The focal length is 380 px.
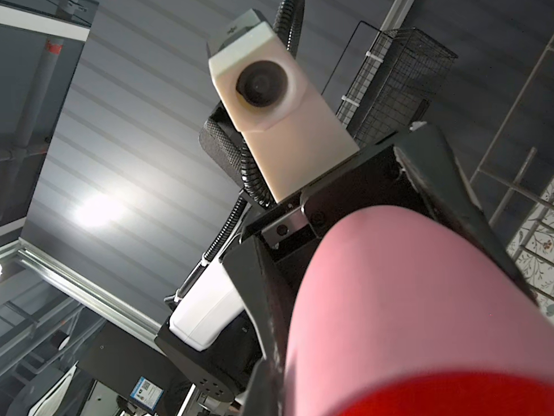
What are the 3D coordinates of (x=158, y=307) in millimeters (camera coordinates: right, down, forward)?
(-277, 212, 933)

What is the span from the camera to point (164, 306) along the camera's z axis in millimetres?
930

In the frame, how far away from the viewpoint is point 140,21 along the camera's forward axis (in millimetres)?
767

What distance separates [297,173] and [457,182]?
2.95 inches

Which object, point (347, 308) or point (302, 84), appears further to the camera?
point (302, 84)

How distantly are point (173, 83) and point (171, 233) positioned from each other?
311mm

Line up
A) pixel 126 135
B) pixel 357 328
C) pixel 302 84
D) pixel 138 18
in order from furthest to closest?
pixel 126 135
pixel 138 18
pixel 302 84
pixel 357 328

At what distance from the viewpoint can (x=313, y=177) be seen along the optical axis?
0.615 ft

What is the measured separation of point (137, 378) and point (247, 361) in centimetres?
63.4

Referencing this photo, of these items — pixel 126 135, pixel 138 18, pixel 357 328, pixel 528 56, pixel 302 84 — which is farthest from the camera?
pixel 126 135

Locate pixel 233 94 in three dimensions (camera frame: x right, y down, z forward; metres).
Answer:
(-0.017, -0.043, 0.150)

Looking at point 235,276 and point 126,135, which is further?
point 126,135

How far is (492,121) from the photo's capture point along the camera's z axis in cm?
71.9

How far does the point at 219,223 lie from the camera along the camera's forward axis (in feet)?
2.81

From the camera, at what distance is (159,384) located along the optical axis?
3.347 ft

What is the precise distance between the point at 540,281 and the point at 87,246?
2.982 feet

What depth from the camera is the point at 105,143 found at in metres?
0.85

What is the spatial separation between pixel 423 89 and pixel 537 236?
1.009ft

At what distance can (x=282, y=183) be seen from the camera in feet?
0.62

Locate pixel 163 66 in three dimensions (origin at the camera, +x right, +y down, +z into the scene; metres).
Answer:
(-0.239, -0.281, 0.784)

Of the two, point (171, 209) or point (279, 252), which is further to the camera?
point (171, 209)

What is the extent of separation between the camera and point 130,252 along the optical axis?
910mm

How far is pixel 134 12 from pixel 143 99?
16.8 centimetres
